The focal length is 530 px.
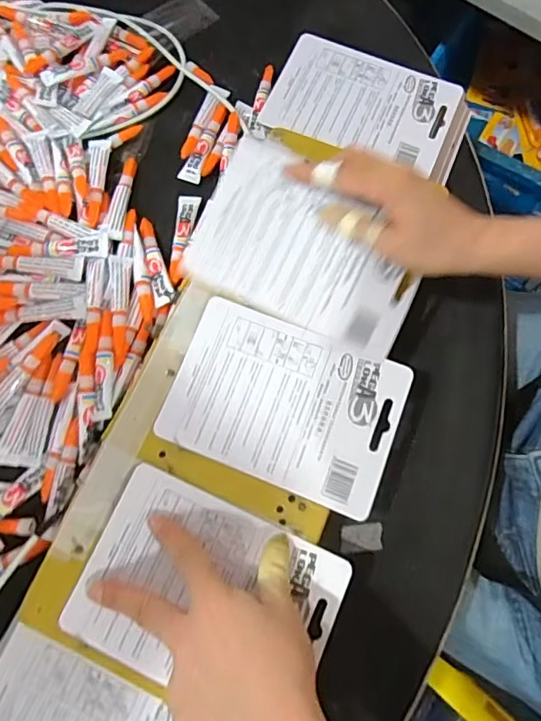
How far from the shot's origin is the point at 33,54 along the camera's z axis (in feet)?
1.693

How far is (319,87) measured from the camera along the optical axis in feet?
1.508

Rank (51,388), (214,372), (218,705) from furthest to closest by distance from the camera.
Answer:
(51,388), (214,372), (218,705)

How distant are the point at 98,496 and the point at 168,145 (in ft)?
1.022

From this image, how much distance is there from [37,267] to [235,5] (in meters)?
0.352

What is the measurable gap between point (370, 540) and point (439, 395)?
12.3 cm

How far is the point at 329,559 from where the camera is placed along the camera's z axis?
38.4 cm

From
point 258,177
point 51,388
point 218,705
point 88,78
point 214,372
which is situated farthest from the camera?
point 88,78

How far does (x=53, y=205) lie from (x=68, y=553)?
283 millimetres

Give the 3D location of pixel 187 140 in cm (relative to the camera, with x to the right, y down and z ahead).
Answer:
(-7.7, -21.0, 48.3)

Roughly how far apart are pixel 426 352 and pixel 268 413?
144 millimetres

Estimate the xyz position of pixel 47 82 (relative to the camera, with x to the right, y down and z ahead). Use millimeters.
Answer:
(-213, -270, 496)

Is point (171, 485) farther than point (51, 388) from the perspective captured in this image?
No

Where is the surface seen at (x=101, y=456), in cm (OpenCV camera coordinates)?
(-11.8, 6.4, 41.1)

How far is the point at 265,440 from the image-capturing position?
1.316ft

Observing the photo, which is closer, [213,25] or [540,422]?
[540,422]

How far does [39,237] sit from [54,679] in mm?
330

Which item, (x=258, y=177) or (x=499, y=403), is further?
(x=499, y=403)

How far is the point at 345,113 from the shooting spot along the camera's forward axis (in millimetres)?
454

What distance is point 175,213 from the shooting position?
1.551 ft

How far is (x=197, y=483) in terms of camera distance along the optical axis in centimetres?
40.1

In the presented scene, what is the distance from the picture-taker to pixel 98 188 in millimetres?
476

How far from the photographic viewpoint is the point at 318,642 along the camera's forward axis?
0.373 metres
